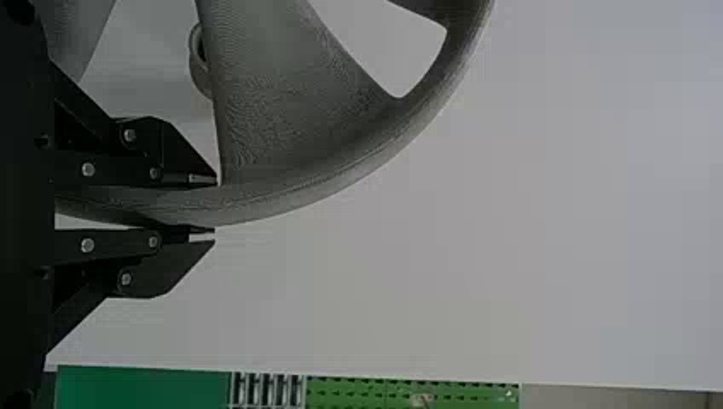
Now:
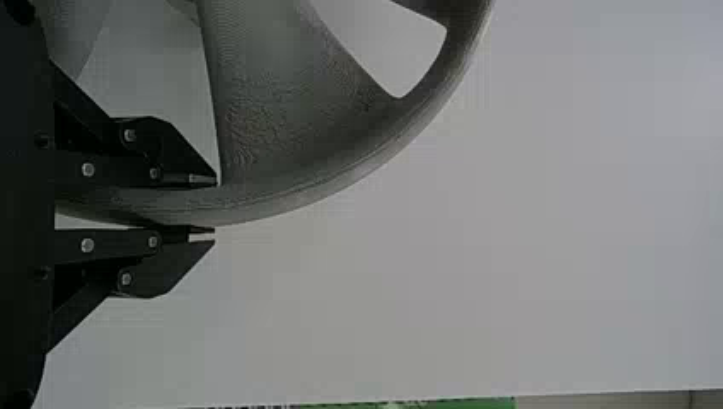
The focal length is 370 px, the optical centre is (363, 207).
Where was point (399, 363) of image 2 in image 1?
[369, 349]
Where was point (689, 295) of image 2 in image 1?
[614, 310]
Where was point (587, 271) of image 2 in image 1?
[524, 287]
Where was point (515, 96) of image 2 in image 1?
[467, 149]
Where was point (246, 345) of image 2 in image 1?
[257, 328]
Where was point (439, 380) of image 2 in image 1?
[399, 364]
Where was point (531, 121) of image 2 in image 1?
[479, 168]
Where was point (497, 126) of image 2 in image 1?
[451, 172]
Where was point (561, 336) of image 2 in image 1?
[501, 337]
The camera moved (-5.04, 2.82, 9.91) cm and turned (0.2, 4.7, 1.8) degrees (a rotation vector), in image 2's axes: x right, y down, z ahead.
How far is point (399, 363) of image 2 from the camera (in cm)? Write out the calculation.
Same point in image 1: (369, 349)
Lens distortion: small
Without the rotation = (369, 349) rotated by (-0.2, -4.7, -1.8) degrees = (343, 351)
Parallax in x = 343 - 399 = -56 px
Pixels from centre = 343 - 363 = -20 px
Depth = (focal length * move right - pixels from centre * move ahead) / parallax = (370 * (-5.04) - (-20) * 9.91) / (-56) = (-1864.8 - (-198.2)) / (-56) = -1666.6 / (-56) = 29.8 cm
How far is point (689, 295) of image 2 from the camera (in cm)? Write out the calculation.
Same point in image 1: (614, 310)
Lens distortion: small
Without the rotation = (614, 310) rotated by (-0.2, -4.7, -1.8) degrees = (575, 299)
Parallax in x = 575 - 689 = -114 px
Pixels from centre = 575 - 363 = 212 px
Depth = (focal length * move right - pixels from centre * move ahead) / parallax = (370 * (-5.04) - 212 * 9.91) / (-114) = (-1864.8 - 2100.92) / (-114) = -3965.72 / (-114) = 34.8 cm
